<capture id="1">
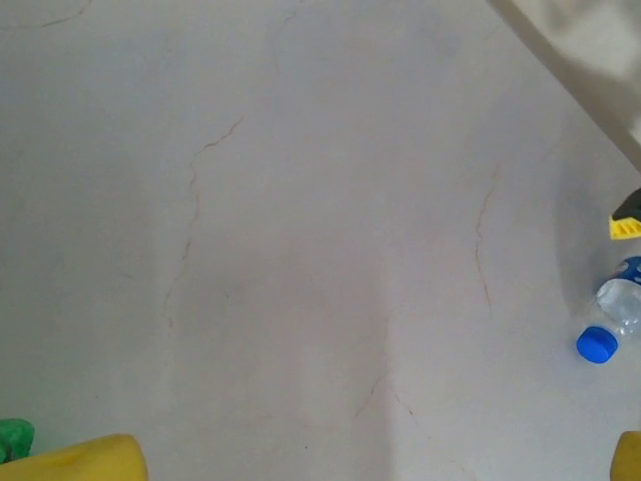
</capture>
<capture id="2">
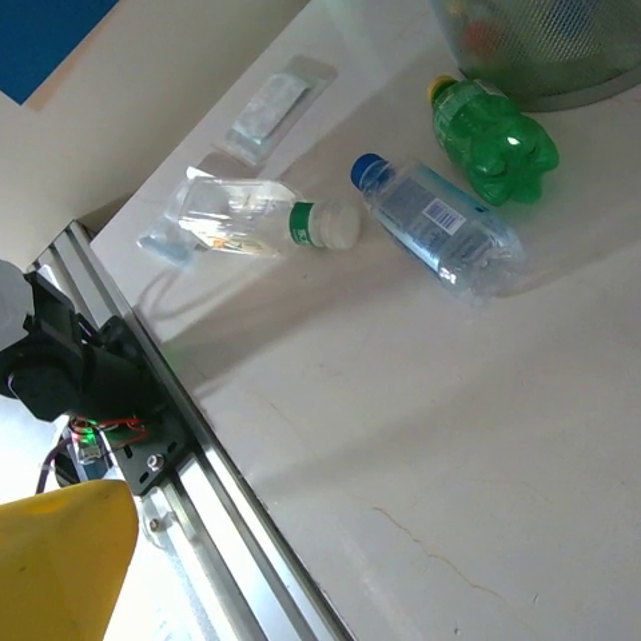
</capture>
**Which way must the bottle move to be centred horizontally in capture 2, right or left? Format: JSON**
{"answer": "left"}

